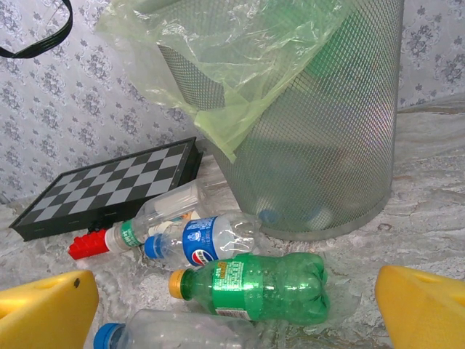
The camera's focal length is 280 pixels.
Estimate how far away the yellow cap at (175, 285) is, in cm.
29.0
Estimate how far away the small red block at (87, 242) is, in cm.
42.6
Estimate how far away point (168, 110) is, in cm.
59.9
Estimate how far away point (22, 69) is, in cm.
57.5
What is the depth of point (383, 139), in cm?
28.2
